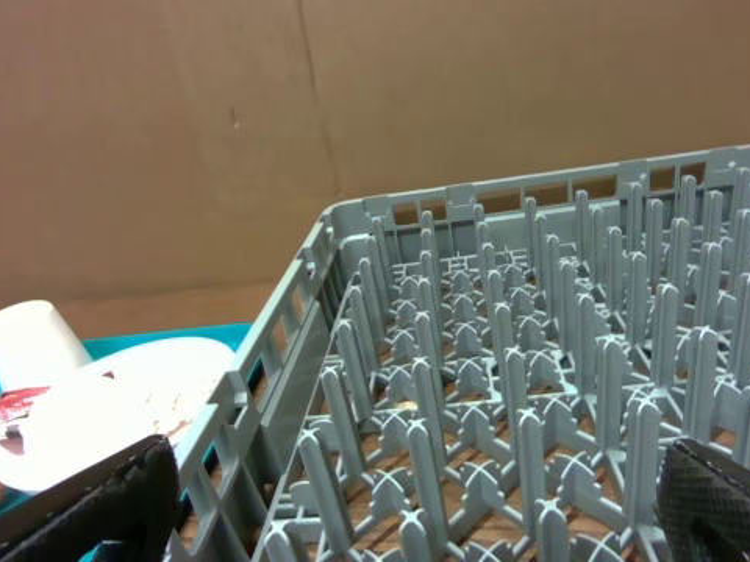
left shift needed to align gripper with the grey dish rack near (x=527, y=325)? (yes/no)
No.
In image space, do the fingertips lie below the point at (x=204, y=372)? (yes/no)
Yes.
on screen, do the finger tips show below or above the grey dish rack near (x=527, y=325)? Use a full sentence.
The finger tips appear below the grey dish rack near (x=527, y=325) in the picture.
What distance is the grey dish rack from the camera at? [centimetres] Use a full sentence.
The picture puts the grey dish rack at a depth of 42.5cm.
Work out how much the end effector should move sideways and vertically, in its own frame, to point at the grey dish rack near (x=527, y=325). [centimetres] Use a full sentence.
In the gripper's own frame, pointing the fingers straight at the grey dish rack near (x=527, y=325) calls for a shift of 9.0cm to the right and 14.1cm down.
